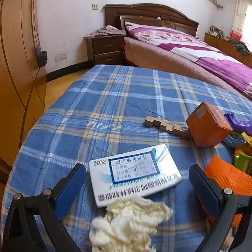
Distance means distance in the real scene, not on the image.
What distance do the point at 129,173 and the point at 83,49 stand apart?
72.92 inches

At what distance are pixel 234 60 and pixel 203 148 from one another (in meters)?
1.998

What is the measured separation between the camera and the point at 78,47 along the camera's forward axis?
1411mm

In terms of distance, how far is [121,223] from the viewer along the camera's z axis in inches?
2.80

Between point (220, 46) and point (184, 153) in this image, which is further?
point (220, 46)

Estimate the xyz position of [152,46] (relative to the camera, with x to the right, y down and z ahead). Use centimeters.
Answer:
(24.0, -79.2, 104.5)

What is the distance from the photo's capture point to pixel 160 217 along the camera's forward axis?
0.258ft

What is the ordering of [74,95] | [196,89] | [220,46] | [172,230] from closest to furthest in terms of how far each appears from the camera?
[172,230], [74,95], [196,89], [220,46]

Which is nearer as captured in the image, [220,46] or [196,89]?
[196,89]

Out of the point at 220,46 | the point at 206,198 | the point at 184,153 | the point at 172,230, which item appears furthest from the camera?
the point at 220,46

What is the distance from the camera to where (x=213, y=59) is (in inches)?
30.21

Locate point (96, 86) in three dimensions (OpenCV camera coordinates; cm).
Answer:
(-6.5, -8.6, 25.9)

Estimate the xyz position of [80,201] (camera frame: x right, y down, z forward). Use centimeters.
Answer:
(-5.0, 8.0, 11.1)

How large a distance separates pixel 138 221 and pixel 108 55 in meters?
1.635

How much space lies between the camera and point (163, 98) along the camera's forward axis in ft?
0.769

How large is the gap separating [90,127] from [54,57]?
1756 millimetres

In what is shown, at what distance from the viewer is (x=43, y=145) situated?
155 mm

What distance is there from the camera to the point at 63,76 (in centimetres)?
157.3

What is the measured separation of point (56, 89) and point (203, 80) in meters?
1.527

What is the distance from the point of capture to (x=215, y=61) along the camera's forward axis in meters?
0.692

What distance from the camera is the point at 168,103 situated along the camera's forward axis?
0.224m

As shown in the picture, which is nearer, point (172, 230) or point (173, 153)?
point (172, 230)

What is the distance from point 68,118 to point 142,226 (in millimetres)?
181
